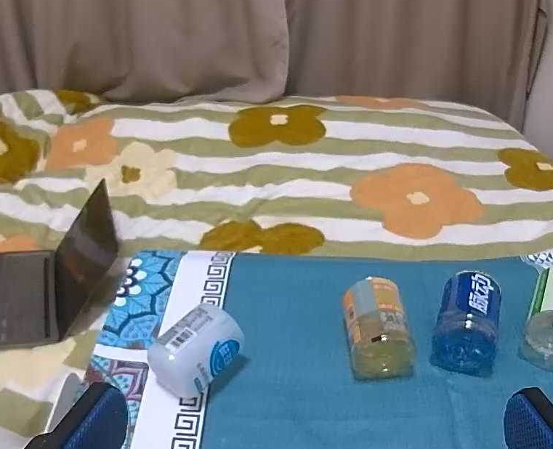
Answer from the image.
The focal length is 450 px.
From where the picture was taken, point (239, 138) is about 117.3 cm away.
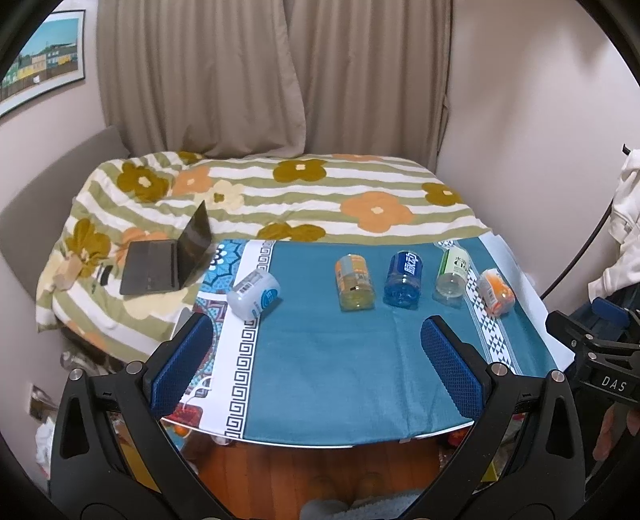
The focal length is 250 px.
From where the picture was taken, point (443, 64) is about 106.3 cm away.
